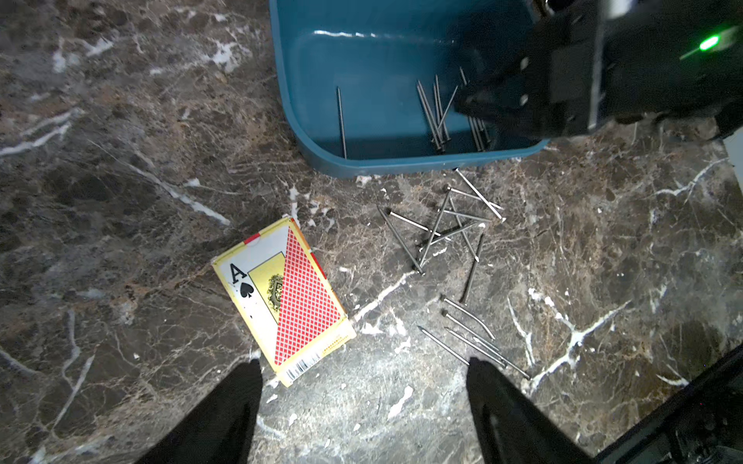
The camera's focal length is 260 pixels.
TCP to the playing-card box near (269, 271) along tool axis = 4.0 inches.
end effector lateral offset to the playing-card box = 2.9 inches to the left.
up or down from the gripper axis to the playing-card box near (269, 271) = Down.
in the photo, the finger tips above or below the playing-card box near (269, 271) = Below.
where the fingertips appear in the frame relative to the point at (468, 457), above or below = Above.
